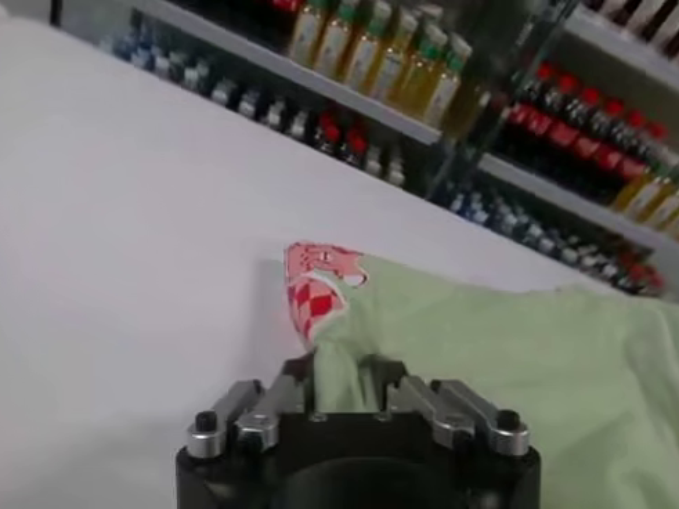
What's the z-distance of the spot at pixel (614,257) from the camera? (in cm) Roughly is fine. around 134 cm
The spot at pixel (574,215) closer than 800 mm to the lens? nope
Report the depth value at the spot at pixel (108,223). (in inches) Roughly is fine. around 10 in
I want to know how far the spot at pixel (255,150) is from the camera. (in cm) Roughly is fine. around 40 cm
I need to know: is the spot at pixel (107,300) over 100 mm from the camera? yep
